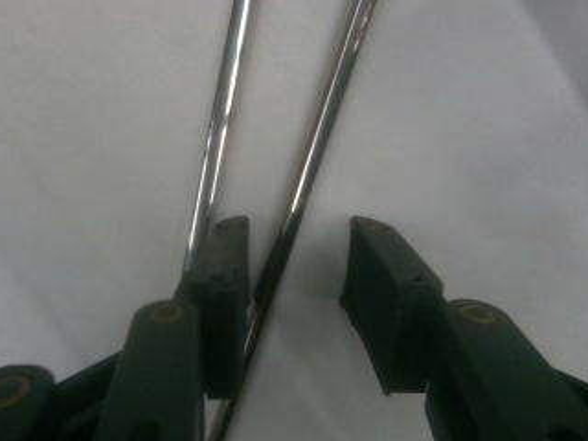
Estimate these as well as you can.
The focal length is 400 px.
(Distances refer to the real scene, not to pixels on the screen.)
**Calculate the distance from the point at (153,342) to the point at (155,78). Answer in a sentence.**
The point at (155,78) lies at a distance from the point at (153,342) of about 7.4 cm.

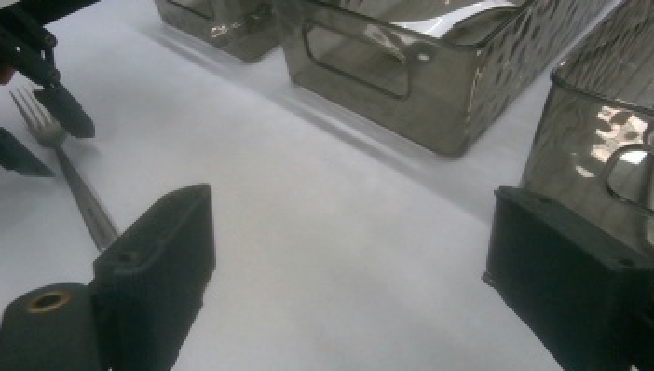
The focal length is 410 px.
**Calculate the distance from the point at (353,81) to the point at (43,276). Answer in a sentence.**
The point at (43,276) lies at a distance from the point at (353,81) of about 21.6 cm.

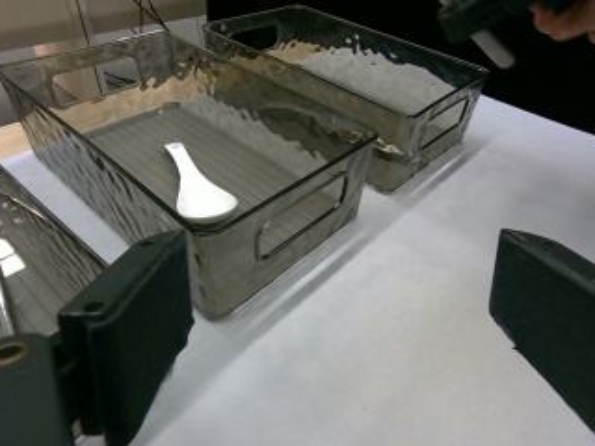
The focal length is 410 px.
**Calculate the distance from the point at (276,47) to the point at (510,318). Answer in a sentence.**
The point at (510,318) lies at a distance from the point at (276,47) of about 50.2 cm.

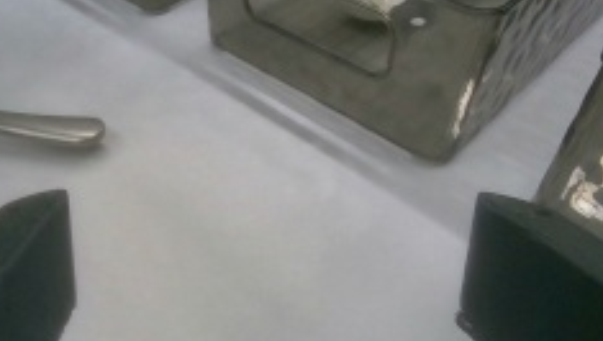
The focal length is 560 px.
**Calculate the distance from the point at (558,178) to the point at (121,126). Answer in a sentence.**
The point at (121,126) lies at a distance from the point at (558,178) of about 18.6 cm.

